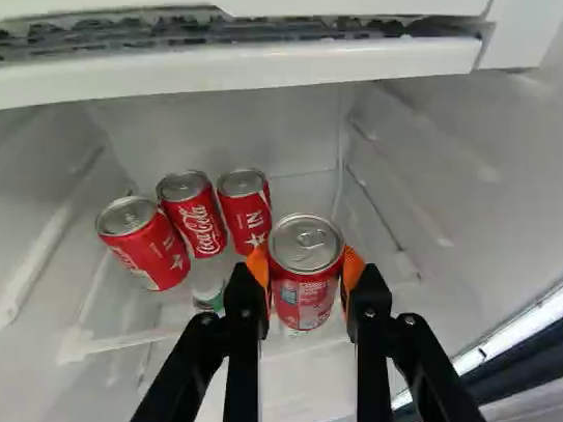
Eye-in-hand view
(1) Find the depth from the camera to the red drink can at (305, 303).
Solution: In this image, the depth of the red drink can at (305, 303) is roughly 14.5 cm.
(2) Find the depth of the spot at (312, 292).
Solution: In this image, the depth of the spot at (312, 292) is roughly 13.9 cm.
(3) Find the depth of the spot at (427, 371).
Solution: In this image, the depth of the spot at (427, 371) is roughly 9.2 cm.
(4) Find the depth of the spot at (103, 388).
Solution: In this image, the depth of the spot at (103, 388) is roughly 30.8 cm.
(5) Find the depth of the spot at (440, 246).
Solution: In this image, the depth of the spot at (440, 246) is roughly 24.5 cm.
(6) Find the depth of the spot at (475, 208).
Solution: In this image, the depth of the spot at (475, 208) is roughly 19.4 cm.
